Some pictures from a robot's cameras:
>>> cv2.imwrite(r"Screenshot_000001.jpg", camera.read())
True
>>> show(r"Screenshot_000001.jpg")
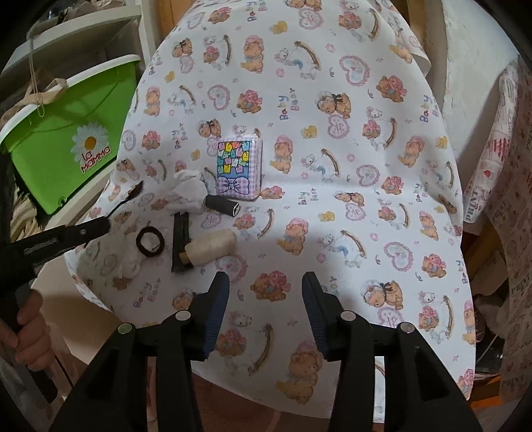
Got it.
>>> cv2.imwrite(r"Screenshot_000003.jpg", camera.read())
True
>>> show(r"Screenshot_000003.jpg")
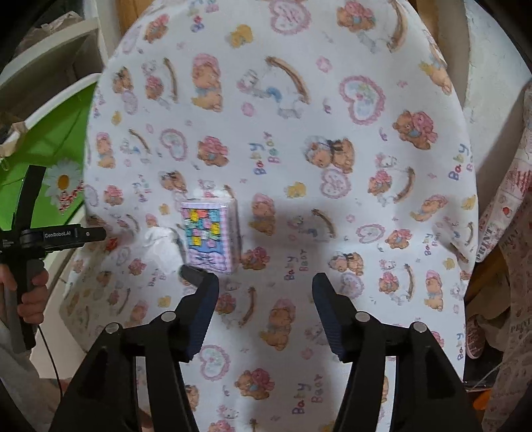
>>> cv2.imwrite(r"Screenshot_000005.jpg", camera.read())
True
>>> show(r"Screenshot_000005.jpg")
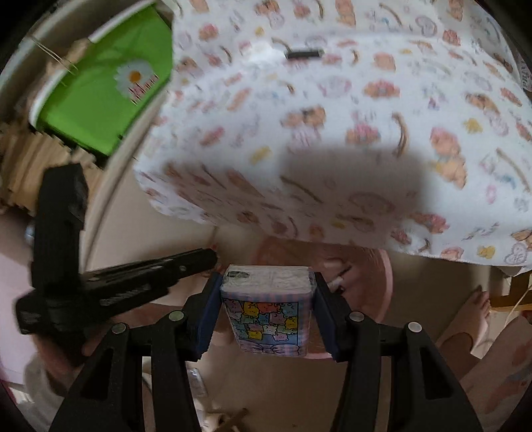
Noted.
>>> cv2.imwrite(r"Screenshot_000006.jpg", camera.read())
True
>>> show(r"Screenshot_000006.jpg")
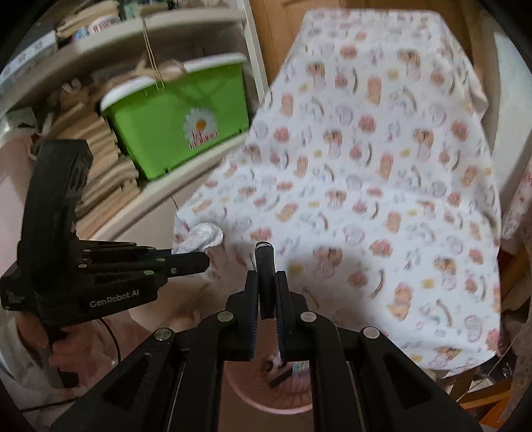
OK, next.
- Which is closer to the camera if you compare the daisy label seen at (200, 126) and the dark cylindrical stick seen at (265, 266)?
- The dark cylindrical stick
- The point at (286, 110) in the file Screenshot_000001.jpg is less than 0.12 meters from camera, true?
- No
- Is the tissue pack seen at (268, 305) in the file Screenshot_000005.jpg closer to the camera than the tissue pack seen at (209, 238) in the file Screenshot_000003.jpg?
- Yes
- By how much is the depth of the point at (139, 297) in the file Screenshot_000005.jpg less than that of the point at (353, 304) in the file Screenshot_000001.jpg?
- 0.05 meters
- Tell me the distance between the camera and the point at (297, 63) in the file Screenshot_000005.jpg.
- 0.19 meters
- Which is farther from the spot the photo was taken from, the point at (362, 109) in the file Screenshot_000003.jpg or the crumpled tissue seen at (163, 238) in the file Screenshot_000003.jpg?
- The crumpled tissue seen at (163, 238) in the file Screenshot_000003.jpg
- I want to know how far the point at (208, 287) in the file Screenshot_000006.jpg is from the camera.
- 0.71 meters
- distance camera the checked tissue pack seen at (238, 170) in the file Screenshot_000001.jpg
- 0.23 meters
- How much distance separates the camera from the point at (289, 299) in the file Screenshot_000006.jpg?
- 0.09 meters
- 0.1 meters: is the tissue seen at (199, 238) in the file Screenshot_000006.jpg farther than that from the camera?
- Yes
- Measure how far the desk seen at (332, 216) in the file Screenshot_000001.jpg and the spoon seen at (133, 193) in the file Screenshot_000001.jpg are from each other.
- 0.33 meters
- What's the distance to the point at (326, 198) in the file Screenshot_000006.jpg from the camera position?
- 0.33 meters
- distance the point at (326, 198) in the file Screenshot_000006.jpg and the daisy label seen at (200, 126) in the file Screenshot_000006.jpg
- 0.41 meters
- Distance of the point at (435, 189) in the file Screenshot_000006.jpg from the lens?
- 0.26 meters
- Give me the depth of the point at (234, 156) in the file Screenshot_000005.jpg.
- 0.16 meters
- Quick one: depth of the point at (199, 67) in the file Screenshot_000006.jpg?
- 0.39 meters
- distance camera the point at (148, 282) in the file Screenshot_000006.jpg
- 0.11 meters
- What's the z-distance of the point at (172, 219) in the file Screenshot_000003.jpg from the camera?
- 0.24 meters
